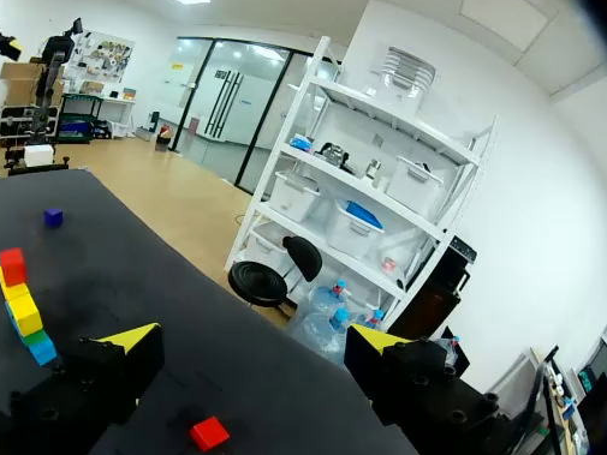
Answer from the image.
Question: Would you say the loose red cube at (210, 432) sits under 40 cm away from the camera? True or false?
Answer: True

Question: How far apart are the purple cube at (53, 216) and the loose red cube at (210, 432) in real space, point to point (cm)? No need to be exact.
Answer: 49 cm

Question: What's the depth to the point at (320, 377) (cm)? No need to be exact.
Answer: 37 cm

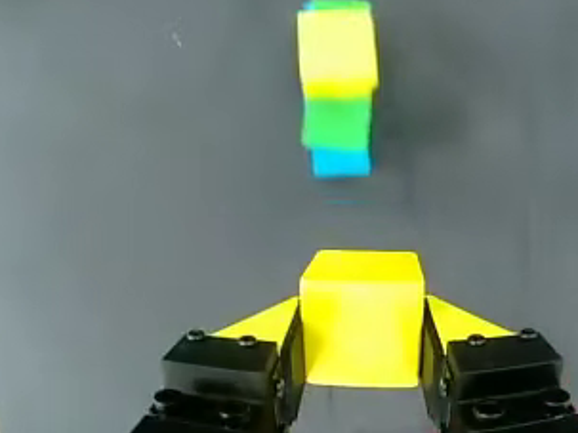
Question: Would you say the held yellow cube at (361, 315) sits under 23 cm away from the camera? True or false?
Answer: True

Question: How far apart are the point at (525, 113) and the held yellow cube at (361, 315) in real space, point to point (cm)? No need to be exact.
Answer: 22 cm

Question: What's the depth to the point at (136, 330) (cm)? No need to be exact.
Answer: 27 cm

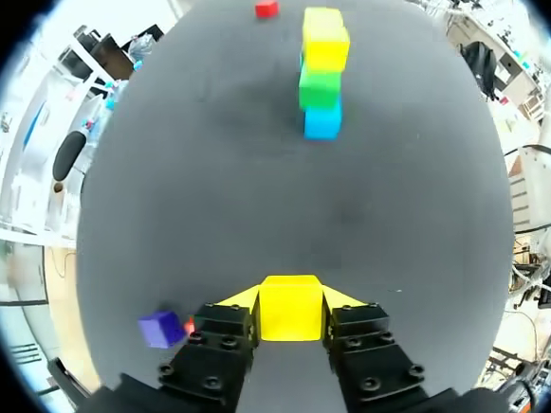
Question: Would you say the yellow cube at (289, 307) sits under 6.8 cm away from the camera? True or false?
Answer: False

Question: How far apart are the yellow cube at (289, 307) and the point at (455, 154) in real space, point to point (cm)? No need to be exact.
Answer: 25 cm

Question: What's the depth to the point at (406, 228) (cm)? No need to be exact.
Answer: 16 cm

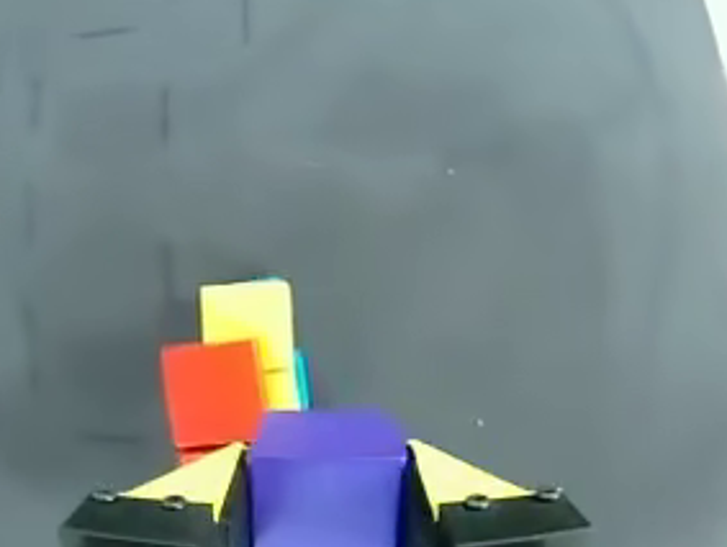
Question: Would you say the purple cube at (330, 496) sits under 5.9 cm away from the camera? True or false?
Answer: False

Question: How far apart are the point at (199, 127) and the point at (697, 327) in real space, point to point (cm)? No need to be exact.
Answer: 32 cm

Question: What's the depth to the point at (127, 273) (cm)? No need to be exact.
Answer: 27 cm

